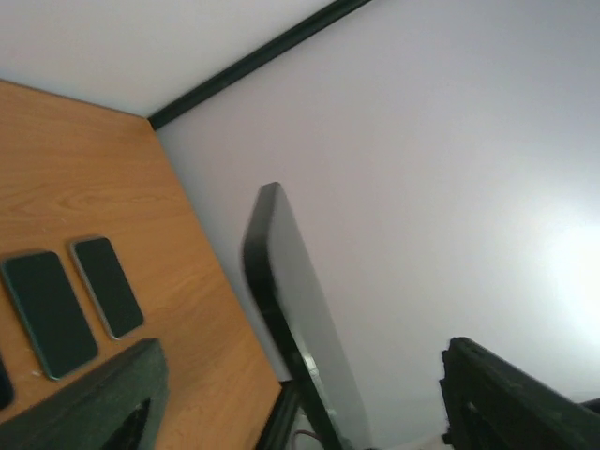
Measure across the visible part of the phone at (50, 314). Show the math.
Actual size ≈ 14.3 cm
Endpoints: (25, 255), (74, 368)
Size in pixels = √((74 - 25)² + (368 - 255)²) = 123 px
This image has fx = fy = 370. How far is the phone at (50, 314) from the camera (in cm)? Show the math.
Distance = focal length · actual size / size in pixels = 370 · 14.3 / 123 = 43.0 cm
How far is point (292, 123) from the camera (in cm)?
84.0
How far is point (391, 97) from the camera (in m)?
0.791
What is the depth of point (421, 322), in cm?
83.9
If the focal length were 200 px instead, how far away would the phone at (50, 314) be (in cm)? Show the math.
Distance = focal length · actual size / size in pixels = 200 · 14.3 / 123 = 23.3 cm
